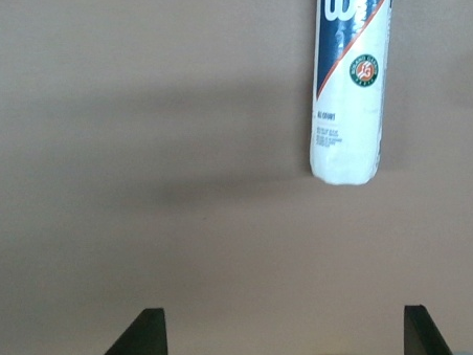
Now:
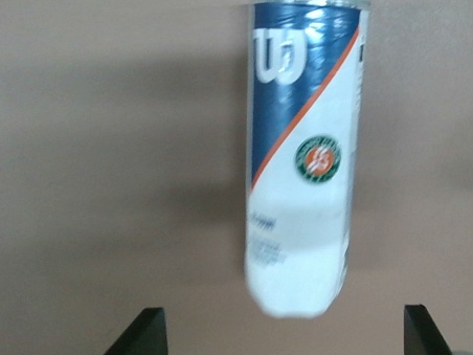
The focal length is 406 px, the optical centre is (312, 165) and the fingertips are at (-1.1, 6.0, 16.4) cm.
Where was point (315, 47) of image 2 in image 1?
out of view
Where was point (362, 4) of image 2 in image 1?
out of view
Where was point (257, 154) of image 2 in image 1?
[323, 70]
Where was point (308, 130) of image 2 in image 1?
[358, 50]
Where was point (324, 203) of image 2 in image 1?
[368, 101]
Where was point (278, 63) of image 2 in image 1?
[340, 7]
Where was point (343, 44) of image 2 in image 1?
out of view
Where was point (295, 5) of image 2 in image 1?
out of view
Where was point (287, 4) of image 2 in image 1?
out of view
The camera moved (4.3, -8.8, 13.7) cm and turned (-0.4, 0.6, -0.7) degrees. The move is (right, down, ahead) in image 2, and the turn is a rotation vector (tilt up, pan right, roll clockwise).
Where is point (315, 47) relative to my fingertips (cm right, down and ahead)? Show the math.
Match in image 1: out of view, so can't triangulate
Depth by eye ≈ 22.7 cm
Right of the camera = (x - centre x) * depth / focal length = (315 - 312) * 22.7 / 406 = 0.2 cm
Down from the camera = (y - centre y) * depth / focal length = (47 - 165) * 22.7 / 406 = -6.6 cm
From the fingertips = (right, down, depth) - fingertips = (0.2, -6.6, 22.7) - (-1.1, 6.0, 16.4) = (1.3, -12.6, 6.3) cm
Would closing now pinch that exact spot? no
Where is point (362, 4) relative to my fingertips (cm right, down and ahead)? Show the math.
Match in image 1: out of view, so can't triangulate
Depth by eye ≈ 23.5 cm
Right of the camera = (x - centre x) * depth / focal length = (362 - 312) * 23.5 / 406 = 2.9 cm
Down from the camera = (y - centre y) * depth / focal length = (4 - 165) * 23.5 / 406 = -9.3 cm
From the fingertips = (right, down, depth) - fingertips = (2.9, -9.3, 23.5) - (-1.1, 6.0, 16.4) = (4.0, -15.3, 7.1) cm
Would closing now pinch that exact spot? no
